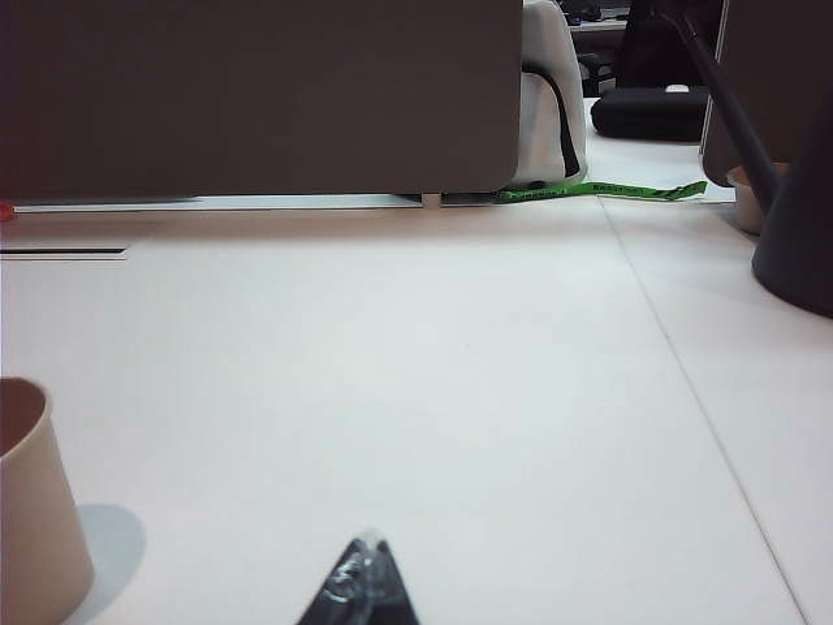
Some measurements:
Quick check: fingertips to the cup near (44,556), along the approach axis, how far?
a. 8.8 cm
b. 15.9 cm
a
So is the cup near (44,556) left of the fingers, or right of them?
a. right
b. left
b
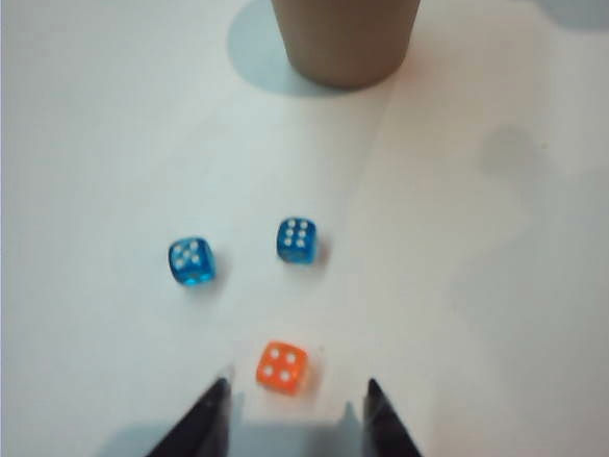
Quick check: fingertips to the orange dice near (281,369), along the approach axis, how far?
2.8 cm
